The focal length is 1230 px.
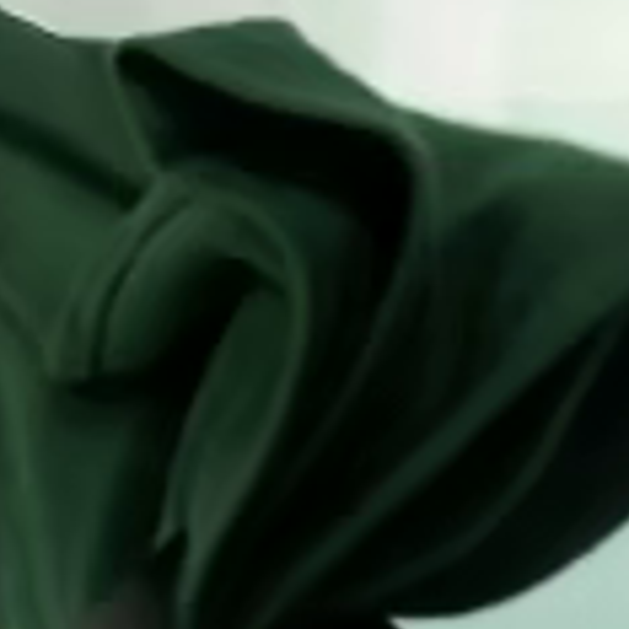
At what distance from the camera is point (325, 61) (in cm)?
39.2

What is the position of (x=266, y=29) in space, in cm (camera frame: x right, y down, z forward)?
(-1.6, -9.2, 39.7)

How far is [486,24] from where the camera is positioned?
37.6 cm

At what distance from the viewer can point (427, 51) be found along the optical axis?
382mm

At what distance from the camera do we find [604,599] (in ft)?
1.239

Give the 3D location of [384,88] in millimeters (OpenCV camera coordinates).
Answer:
(21, -70, 387)

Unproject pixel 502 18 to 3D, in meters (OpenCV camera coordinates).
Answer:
(0.056, -0.088, 0.374)

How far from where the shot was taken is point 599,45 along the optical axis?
14.41 inches

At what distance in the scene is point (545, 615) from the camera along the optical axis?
0.384 m

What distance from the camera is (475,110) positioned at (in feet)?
1.243

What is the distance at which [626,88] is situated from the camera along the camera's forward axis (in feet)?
1.194

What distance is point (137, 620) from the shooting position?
0.152 meters
